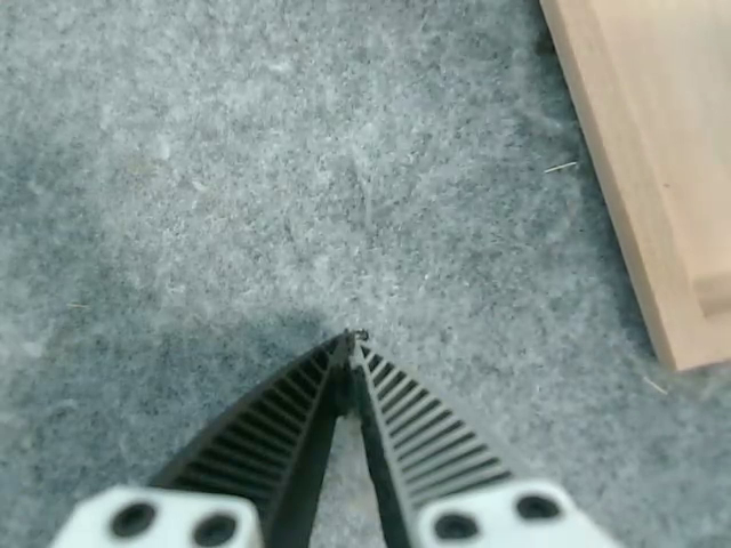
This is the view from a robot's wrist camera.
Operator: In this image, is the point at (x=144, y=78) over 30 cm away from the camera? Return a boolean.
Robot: False
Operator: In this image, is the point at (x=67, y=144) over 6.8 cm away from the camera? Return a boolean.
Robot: True
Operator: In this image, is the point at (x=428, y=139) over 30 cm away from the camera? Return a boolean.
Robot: False
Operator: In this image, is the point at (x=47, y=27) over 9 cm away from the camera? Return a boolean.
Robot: True
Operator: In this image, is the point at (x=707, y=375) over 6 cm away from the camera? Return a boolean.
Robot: True
